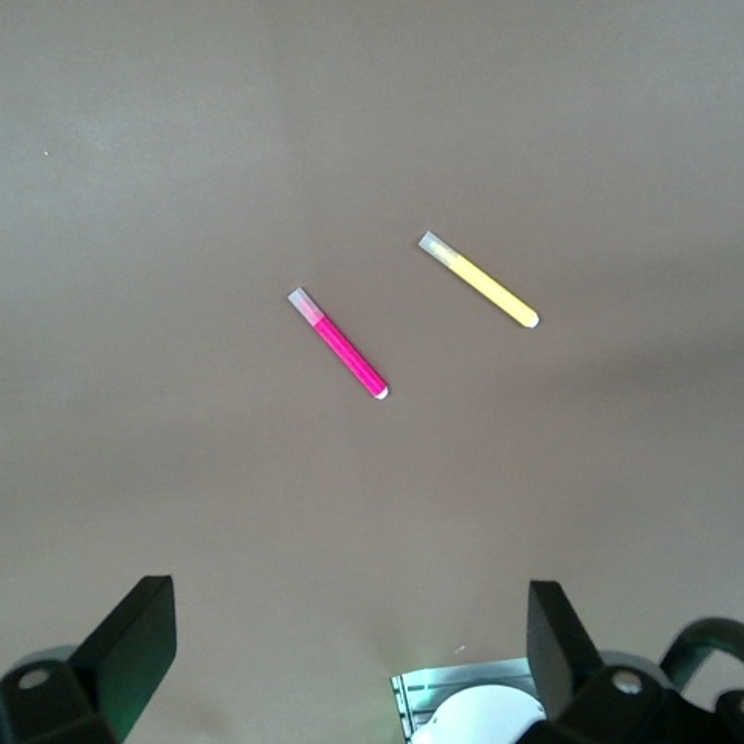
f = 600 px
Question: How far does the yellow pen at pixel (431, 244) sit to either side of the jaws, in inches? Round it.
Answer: Right: 2 inches

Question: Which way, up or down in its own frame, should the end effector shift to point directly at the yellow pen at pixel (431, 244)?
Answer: Up

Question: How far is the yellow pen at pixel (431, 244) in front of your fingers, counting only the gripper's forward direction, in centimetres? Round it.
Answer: Approximately 39 centimetres

